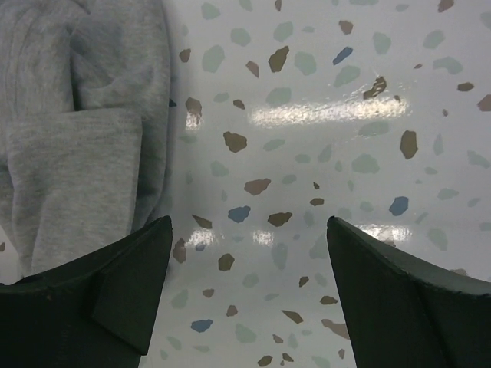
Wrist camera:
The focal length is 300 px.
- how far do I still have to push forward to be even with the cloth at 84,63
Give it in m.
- 0.115 m
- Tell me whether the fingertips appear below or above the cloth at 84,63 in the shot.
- below
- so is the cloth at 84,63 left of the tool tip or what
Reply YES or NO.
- YES
